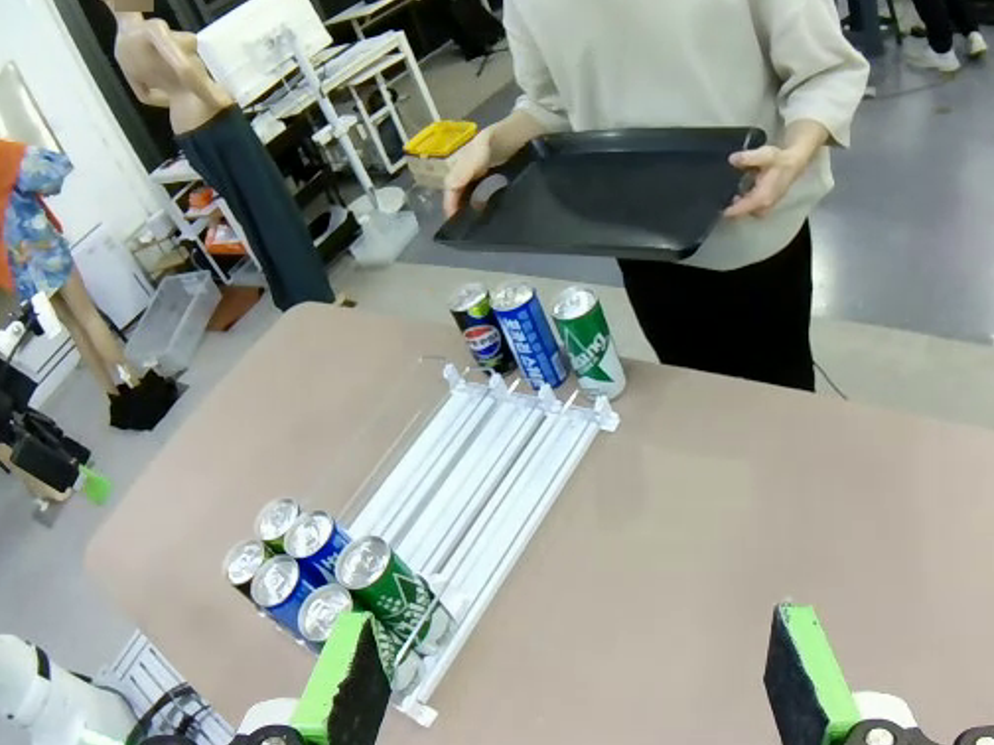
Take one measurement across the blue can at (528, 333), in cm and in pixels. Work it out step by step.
Physical span ≈ 12.8 cm
Edges: (508, 285), (550, 384)
Span in the image = √((550 - 508)² + (384 - 285)²) = 108 px
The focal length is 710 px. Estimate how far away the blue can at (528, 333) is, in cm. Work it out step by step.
Distance = focal length · physical span / span in the image = 710 · 12.8 / 108 = 84.1 cm
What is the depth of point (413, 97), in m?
4.377
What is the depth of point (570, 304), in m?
0.736
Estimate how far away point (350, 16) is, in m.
3.600
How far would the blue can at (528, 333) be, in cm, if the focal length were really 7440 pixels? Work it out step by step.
Distance = focal length · physical span / span in the image = 7440 · 12.8 / 108 = 881.8 cm
